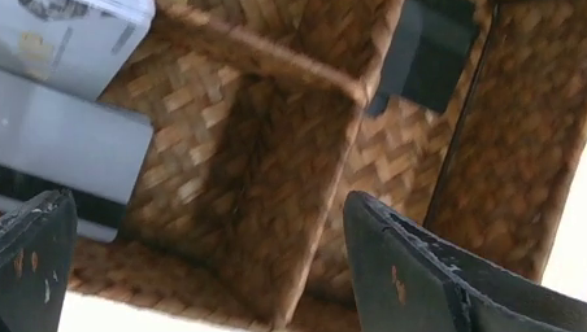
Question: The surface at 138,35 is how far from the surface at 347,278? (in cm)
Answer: around 18.4 centimeters

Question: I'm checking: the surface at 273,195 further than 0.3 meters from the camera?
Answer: nope

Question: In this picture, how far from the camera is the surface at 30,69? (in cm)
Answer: around 21.0 centimeters

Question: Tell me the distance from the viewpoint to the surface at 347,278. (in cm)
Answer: around 30.7 centimeters

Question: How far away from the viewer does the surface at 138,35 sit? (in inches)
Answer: around 6.8 inches

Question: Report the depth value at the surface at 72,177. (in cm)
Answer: around 23.2 centimeters

